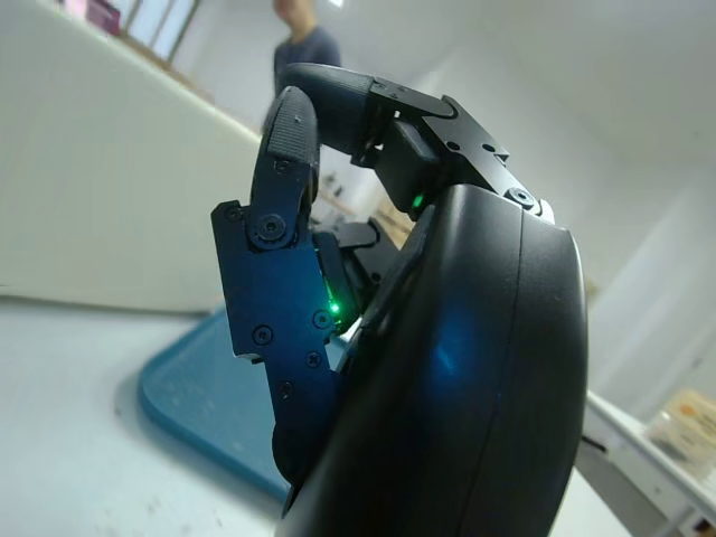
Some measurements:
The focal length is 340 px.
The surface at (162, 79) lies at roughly 20.2 cm from the camera.
